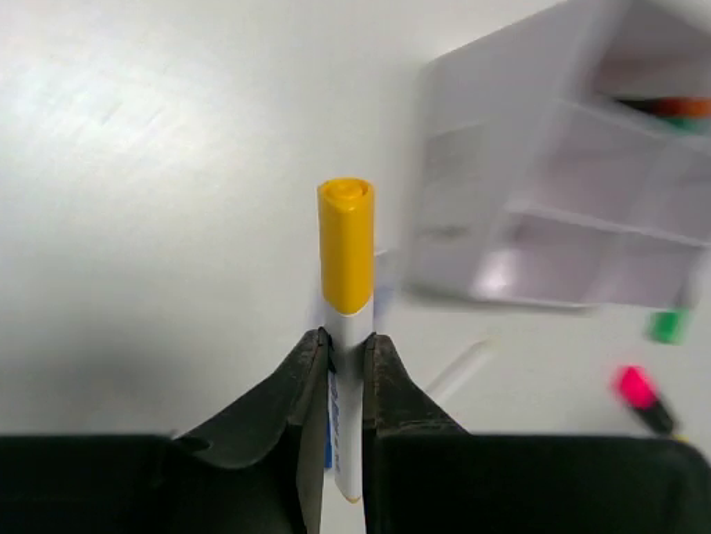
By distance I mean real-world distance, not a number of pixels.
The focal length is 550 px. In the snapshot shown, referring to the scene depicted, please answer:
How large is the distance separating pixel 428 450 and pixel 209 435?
53mm

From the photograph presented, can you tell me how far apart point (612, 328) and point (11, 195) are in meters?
0.418

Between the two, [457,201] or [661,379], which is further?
[661,379]

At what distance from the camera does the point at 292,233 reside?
0.966ft

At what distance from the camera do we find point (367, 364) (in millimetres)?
118

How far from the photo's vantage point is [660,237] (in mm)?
309

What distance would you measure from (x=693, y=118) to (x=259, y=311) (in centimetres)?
25.4

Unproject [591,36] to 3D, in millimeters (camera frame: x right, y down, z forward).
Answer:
(104, -102, 239)

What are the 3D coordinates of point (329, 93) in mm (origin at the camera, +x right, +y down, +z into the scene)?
(-14, -93, 295)

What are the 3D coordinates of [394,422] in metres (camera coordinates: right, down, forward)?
(0.006, 0.024, 0.084)

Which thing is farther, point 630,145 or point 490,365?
point 490,365

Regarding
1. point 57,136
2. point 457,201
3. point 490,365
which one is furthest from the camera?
point 490,365

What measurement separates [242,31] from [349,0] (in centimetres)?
6.3

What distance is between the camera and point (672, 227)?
31.3 cm

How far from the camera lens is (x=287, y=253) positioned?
0.295 m

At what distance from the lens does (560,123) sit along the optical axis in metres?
0.260

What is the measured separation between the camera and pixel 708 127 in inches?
11.08

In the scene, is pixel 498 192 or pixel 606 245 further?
pixel 606 245

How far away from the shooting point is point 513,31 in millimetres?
286

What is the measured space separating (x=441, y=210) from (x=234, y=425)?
25.8cm

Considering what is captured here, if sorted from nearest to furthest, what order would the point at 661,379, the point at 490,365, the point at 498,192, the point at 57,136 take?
the point at 57,136, the point at 498,192, the point at 490,365, the point at 661,379

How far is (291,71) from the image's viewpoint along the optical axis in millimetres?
283

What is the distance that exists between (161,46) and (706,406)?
1.866ft
